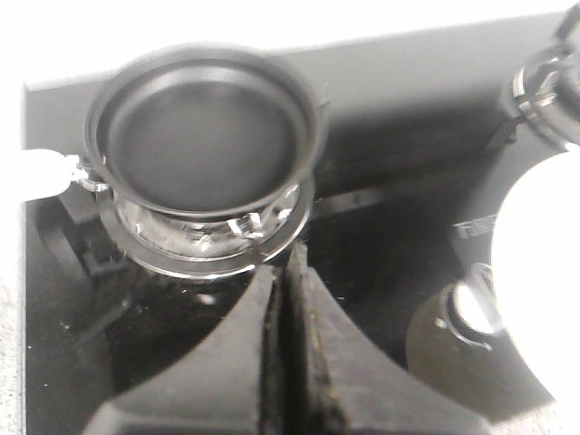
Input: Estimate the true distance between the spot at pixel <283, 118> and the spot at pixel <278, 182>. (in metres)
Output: 0.075 metres.
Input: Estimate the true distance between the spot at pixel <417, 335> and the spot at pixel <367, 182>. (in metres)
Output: 0.149 metres.
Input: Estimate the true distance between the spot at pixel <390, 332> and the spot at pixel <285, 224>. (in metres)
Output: 0.119 metres.
